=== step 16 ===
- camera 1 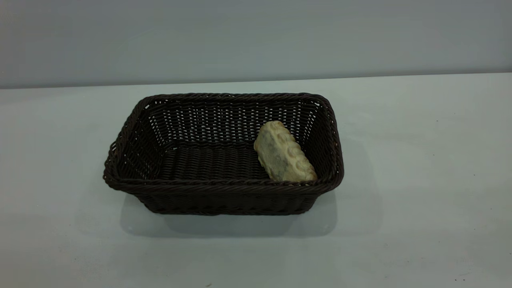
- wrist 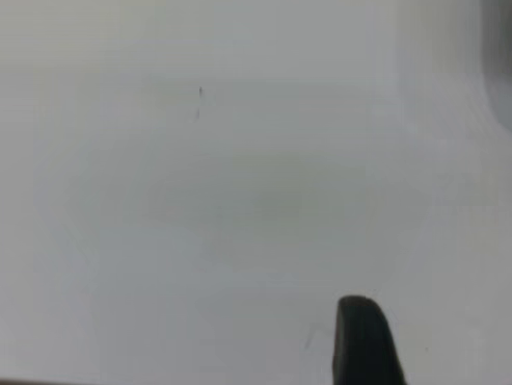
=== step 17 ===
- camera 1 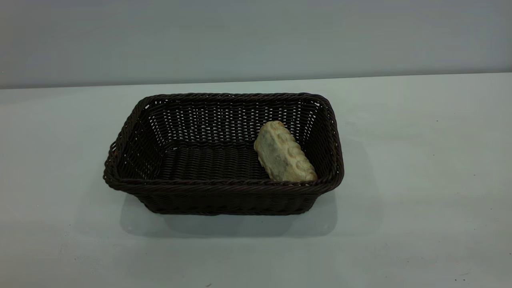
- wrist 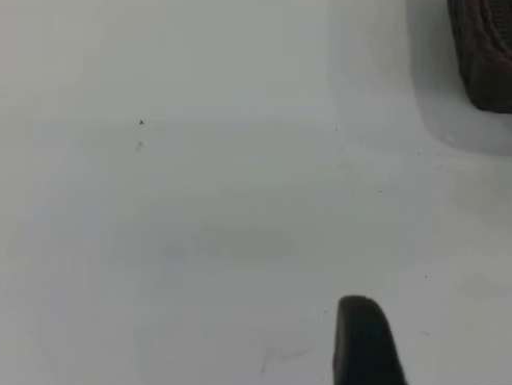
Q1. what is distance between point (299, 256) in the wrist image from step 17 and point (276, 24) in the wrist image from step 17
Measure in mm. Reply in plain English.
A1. Looks like 216mm.

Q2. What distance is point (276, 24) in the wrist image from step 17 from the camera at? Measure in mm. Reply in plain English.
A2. Approximately 557mm.

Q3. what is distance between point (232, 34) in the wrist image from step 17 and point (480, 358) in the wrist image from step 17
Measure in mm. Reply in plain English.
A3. Around 322mm, point to point.

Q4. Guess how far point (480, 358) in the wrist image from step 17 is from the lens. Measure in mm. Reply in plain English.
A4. The depth is 433mm.

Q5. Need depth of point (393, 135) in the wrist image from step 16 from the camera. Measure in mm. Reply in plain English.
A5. Estimated at 494mm.

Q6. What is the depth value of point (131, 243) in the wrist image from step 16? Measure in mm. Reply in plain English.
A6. Its depth is about 455mm.

